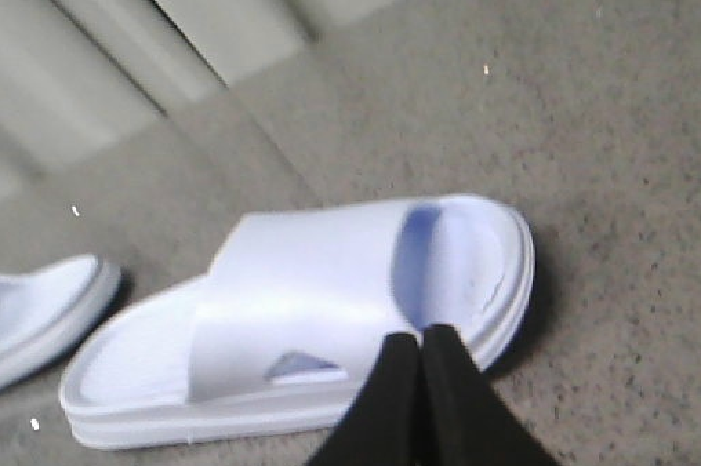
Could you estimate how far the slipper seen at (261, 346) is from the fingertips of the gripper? I'd put it at 14.4 centimetres.
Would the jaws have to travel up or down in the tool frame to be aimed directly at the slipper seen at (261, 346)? It's down.
